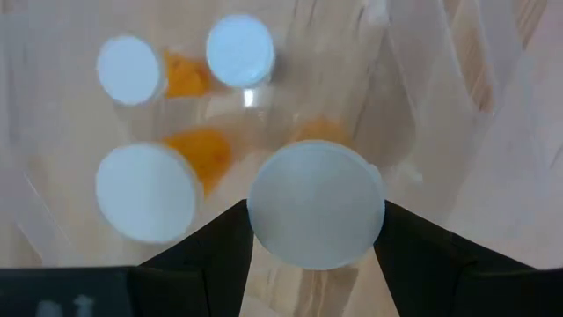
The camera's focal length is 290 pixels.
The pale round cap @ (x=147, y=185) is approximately four centimetres in width.
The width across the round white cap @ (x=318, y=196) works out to four centimetres.
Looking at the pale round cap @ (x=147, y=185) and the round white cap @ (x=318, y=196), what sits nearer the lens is the round white cap.
